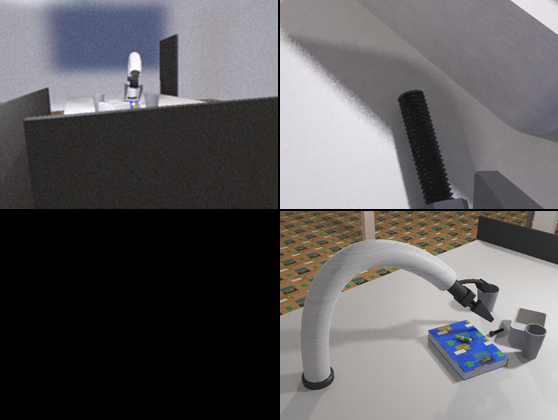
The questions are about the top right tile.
For alignment with the bolt seen at column 427, row 153, the direction of travel is right.
In the gripper's forward direction, the gap from the tips to the bolt seen at column 427, row 153 measures 53 mm.
